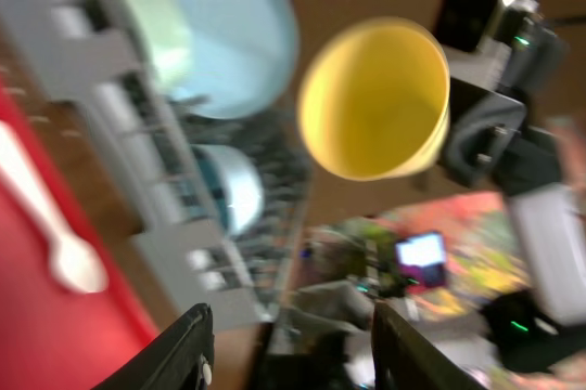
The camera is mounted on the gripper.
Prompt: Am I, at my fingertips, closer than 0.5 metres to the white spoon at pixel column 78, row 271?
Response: Yes

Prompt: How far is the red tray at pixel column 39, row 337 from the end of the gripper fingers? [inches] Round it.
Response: 11

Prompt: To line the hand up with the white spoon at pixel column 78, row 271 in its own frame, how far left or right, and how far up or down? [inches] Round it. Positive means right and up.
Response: (-7, -5)

